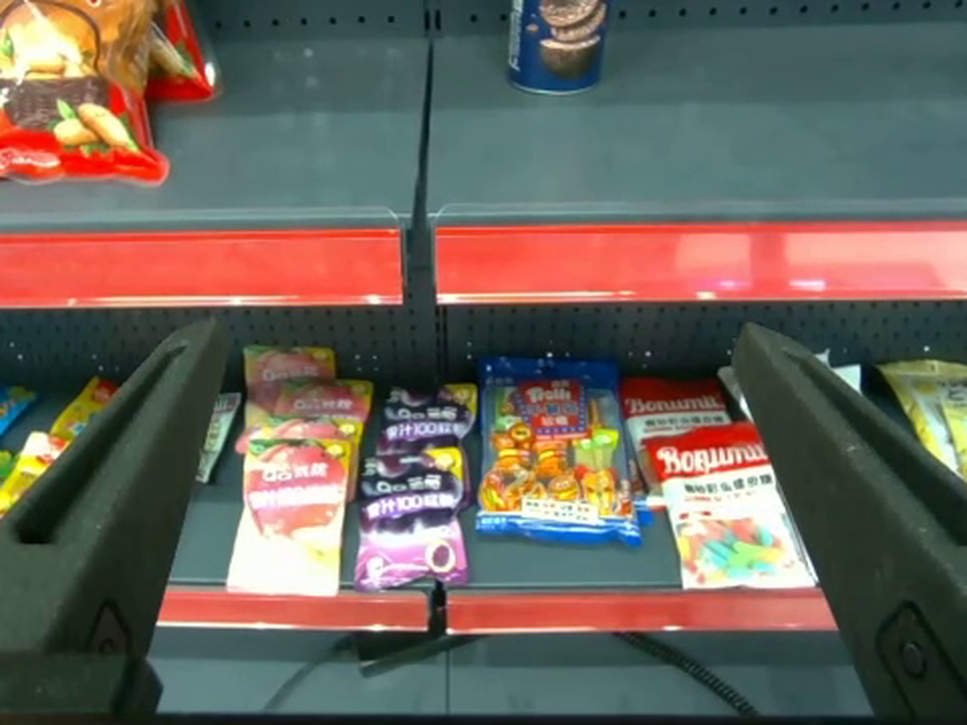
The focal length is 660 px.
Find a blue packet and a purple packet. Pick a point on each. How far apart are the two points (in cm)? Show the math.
Blue packet: pixel (557, 448), depth ≈ 69.7 cm
Purple packet: pixel (411, 504), depth ≈ 67.4 cm
Gap across the image ≈ 16.1 cm
Depth gap = 69.7 - 67.4 = 2.3 cm
Distance = √(gap across the image² + depth gap²) = √(16.1² + 2.3²) = 16.3 cm
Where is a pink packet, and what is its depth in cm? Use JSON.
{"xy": [295, 494], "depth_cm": 66.8}
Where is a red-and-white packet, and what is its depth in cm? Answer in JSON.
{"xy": [708, 504], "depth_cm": 65.1}
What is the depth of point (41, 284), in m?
0.36
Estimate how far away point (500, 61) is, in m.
0.51
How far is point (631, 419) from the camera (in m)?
0.74
